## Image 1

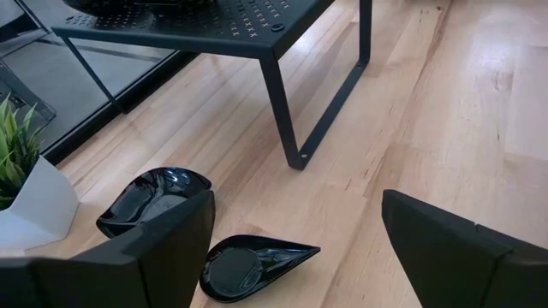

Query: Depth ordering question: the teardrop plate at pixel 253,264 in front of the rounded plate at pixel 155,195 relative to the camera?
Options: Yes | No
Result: Yes
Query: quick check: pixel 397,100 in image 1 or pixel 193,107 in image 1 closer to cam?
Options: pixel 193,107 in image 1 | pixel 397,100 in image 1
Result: pixel 397,100 in image 1
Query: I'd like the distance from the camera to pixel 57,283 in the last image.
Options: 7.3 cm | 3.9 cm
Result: 3.9 cm
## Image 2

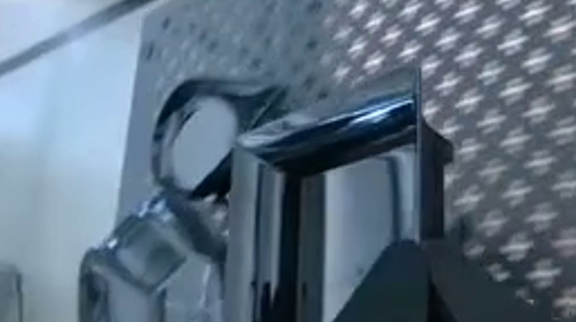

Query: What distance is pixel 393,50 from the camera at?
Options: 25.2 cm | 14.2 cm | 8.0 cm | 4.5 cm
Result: 25.2 cm
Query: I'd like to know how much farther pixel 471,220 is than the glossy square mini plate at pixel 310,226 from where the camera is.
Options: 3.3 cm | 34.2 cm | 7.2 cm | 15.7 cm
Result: 7.2 cm
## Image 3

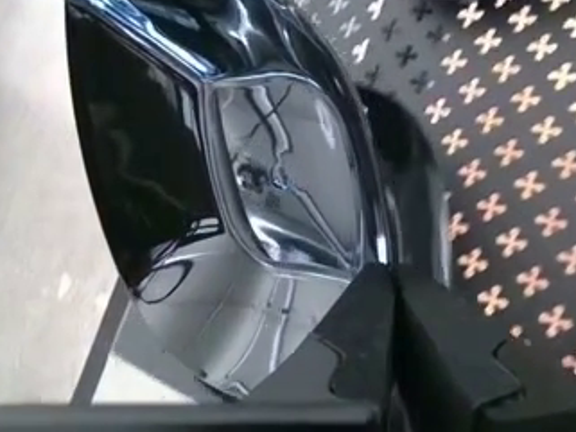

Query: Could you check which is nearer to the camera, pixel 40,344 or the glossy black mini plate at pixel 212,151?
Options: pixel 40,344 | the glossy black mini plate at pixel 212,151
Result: the glossy black mini plate at pixel 212,151
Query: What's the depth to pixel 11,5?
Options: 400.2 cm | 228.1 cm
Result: 228.1 cm
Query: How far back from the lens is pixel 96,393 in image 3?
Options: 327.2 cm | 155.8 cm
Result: 155.8 cm
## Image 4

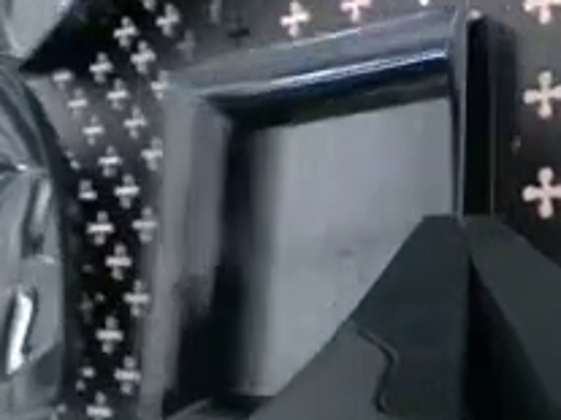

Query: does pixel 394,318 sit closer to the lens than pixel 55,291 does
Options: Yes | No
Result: Yes
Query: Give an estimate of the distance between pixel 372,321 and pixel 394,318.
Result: 0.2 cm.
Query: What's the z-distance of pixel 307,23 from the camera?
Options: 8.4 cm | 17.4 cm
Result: 17.4 cm
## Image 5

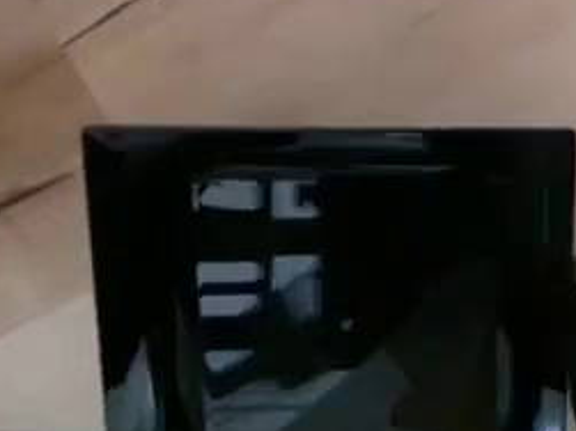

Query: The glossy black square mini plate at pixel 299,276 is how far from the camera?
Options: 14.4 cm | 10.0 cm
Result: 10.0 cm
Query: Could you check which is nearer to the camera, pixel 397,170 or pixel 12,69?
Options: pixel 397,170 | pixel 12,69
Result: pixel 397,170
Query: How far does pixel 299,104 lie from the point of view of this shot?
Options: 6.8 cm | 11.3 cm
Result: 11.3 cm
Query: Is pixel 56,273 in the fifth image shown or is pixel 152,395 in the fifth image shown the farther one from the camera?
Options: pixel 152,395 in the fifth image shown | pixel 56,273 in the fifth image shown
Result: pixel 56,273 in the fifth image shown
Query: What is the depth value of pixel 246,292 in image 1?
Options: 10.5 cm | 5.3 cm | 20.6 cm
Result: 20.6 cm
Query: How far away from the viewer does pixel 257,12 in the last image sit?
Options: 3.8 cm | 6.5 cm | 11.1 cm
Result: 11.1 cm
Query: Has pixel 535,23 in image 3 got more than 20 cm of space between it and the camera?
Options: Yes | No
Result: No
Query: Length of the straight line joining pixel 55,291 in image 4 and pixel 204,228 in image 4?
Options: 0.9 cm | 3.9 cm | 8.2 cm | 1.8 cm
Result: 3.9 cm
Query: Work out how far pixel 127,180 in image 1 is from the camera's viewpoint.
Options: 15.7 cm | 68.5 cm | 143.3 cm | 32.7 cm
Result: 32.7 cm
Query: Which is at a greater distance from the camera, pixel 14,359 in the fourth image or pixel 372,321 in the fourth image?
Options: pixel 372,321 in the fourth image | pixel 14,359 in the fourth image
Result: pixel 14,359 in the fourth image
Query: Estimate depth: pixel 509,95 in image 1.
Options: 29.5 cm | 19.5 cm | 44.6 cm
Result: 29.5 cm
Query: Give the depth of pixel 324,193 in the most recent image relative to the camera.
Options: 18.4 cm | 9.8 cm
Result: 9.8 cm
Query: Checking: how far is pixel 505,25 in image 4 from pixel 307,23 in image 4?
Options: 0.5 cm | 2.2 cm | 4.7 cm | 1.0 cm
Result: 4.7 cm
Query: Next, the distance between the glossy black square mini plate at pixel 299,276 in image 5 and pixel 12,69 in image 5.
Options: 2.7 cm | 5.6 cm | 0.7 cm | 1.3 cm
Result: 5.6 cm
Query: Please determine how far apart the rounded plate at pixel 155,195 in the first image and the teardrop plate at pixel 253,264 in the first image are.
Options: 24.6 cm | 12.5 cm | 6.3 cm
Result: 12.5 cm
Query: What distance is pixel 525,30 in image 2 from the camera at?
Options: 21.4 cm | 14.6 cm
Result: 21.4 cm
